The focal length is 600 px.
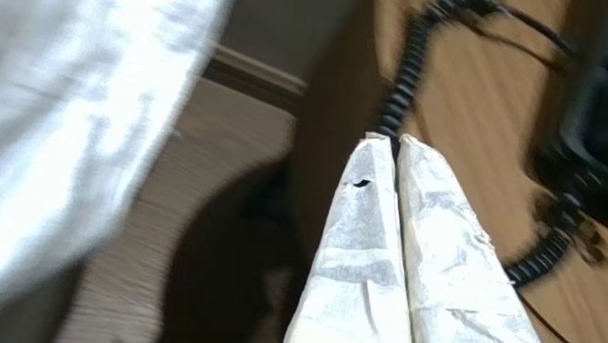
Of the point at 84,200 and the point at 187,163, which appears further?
the point at 187,163

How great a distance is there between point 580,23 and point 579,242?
133 millimetres

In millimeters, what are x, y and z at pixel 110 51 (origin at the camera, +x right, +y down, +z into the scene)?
(-80, -51, 258)

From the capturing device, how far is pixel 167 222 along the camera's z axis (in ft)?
2.787

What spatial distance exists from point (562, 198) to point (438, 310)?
234 mm

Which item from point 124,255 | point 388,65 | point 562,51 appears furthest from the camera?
point 124,255

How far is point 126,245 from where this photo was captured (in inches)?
32.44

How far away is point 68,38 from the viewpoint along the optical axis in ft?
0.774

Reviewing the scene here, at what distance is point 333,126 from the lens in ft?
1.139

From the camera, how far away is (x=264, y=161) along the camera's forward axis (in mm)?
927

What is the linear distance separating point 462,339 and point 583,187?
24.1cm

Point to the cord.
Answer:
(405, 81)

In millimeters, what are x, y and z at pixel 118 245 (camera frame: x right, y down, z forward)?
(-247, 100, 821)

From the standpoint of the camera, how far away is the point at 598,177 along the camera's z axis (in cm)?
28.4

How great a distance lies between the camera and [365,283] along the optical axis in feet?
0.294

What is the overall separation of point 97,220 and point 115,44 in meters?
0.075

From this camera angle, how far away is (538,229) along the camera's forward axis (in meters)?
0.297

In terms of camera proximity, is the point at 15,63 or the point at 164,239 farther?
the point at 164,239
